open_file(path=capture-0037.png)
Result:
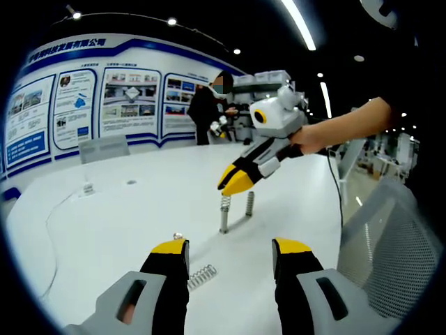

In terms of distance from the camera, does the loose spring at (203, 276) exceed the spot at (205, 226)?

no

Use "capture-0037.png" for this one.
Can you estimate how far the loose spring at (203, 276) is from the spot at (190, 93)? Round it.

around 269 cm

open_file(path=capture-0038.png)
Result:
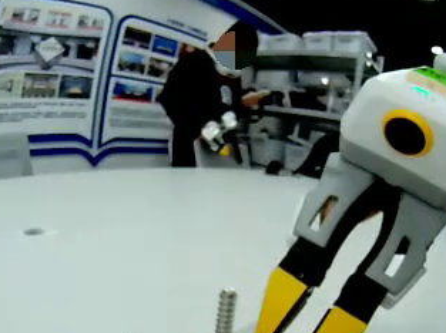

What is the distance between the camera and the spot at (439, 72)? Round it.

around 13 cm

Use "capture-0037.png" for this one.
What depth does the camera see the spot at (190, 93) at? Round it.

around 230 cm

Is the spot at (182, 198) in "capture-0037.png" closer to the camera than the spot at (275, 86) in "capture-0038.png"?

yes

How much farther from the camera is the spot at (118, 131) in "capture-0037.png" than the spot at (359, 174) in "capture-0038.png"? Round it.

141 cm

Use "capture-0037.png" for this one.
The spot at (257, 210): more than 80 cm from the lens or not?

no

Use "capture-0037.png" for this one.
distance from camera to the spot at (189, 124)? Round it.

around 249 cm

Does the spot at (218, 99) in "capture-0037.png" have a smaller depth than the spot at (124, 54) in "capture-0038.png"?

yes

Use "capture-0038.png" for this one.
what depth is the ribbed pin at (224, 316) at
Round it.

around 23 cm

